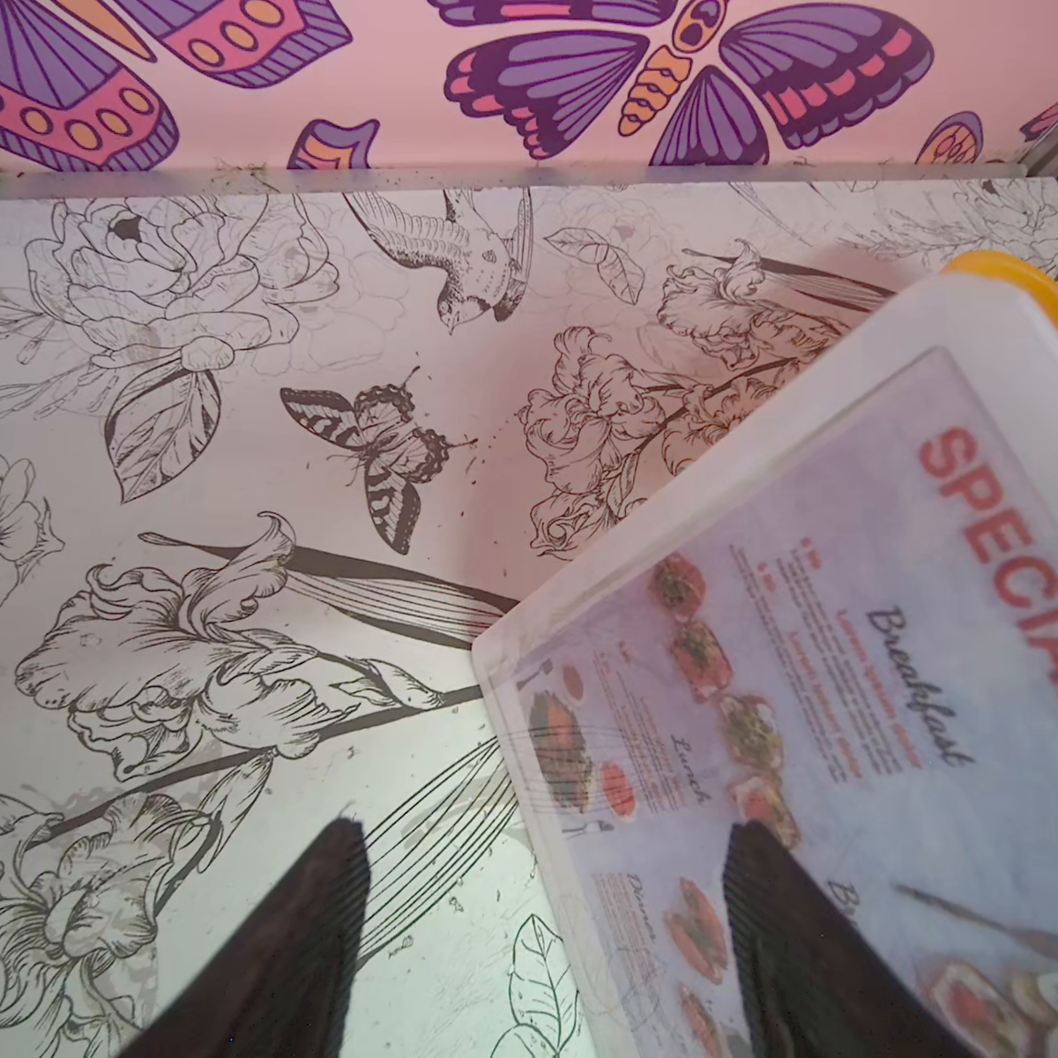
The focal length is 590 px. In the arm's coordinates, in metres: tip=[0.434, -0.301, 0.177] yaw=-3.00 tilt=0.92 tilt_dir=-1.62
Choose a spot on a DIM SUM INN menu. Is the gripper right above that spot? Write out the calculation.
DIM SUM INN menu: pixel (865, 666)
Going straight down, the gripper lands at: (458, 826)
Gap right in the picture ≈ 0.061 m
Gap up in the picture ≈ 0.029 m
Picture right, in the arm's axes = (cos(yaw), sin(yaw)) = (cos(-3.00), sin(-3.00)) = (-0.990, -0.141)
Picture up, in the arm's axes = (-sin(yaw), cos(yaw)) = (0.141, -0.990)
Move = gap right * picture right + gap up * picture up = 0.061 * (-0.990, -0.141) + 0.029 * (0.141, -0.990) = (-0.056, -0.037) m
New position = tip + move = (0.434, -0.301) + (-0.056, -0.037) = (0.378, -0.338) m
Length of the move = sqrt((-0.056)^2 + (-0.037)^2) = 0.067 m
Lined up (within 0.02 m)? 0.067 >= 0.02, so no
